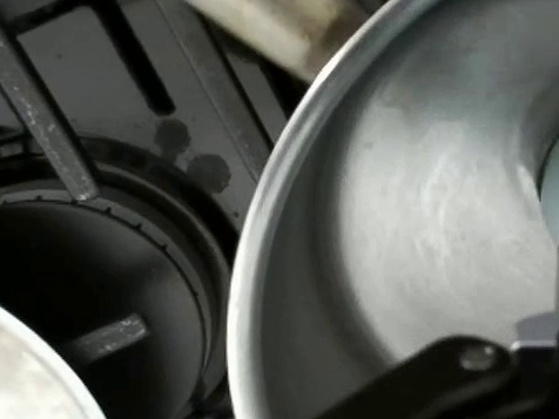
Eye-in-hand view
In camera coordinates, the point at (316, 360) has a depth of 23.3 centimetres.
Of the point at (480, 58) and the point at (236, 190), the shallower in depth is the point at (480, 58).
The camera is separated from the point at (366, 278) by 26.7 centimetres.
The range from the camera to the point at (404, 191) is 26.3 centimetres.
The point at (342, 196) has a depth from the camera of 25.7 centimetres.
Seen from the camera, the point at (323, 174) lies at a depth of 24.6 centimetres.
